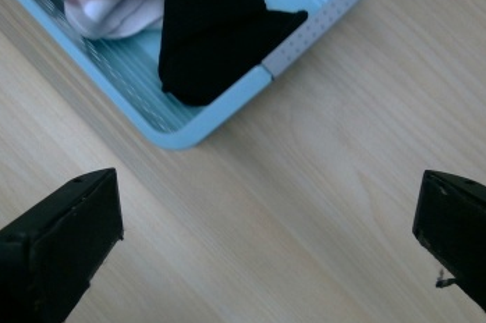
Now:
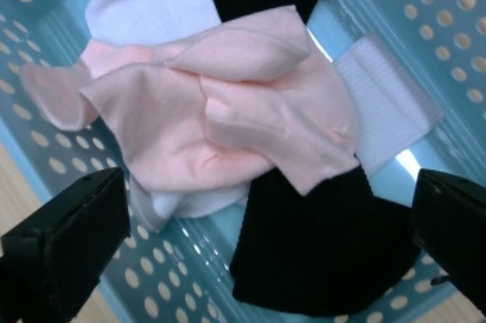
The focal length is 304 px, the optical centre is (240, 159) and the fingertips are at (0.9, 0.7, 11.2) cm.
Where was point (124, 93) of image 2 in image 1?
out of view
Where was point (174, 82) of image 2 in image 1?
out of view
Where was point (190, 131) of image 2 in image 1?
out of view
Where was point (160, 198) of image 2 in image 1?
[91, 3]
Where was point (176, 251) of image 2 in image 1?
[114, 70]
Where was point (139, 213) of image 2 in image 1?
[72, 19]
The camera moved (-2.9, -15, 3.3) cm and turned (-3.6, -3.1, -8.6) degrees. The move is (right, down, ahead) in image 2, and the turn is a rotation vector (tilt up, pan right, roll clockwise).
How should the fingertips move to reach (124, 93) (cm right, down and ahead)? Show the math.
In image 1: out of view, so can't triangulate
Depth by eye ≈ 12.7 cm
Right of the camera = (x - centre x) · depth / focal length = (124 - 240) · 12.7 / 304 = -4.8 cm
Down from the camera = (y - centre y) · depth / focal length = (93 - 159) · 12.7 / 304 = -2.8 cm
From the fingertips = (right, down, depth) - fingertips = (-4.8, -2.8, 12.7) - (0.9, 0.7, 11.2) = (-5.7, -3.5, 1.5) cm
Would the fingertips close on that exact spot? no
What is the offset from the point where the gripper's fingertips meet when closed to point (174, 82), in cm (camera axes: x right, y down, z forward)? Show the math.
In image 1: out of view, so can't triangulate
Depth by eye ≈ 13.7 cm
Right of the camera = (x - centre x) · depth / focal length = (174 - 240) · 13.7 / 304 = -3.0 cm
Down from the camera = (y - centre y) · depth / focal length = (82 - 159) · 13.7 / 304 = -3.5 cm
From the fingertips = (right, down, depth) - fingertips = (-3.0, -3.5, 13.7) - (0.9, 0.7, 11.2) = (-3.9, -4.2, 2.5) cm
Would the fingertips close on that exact spot? no
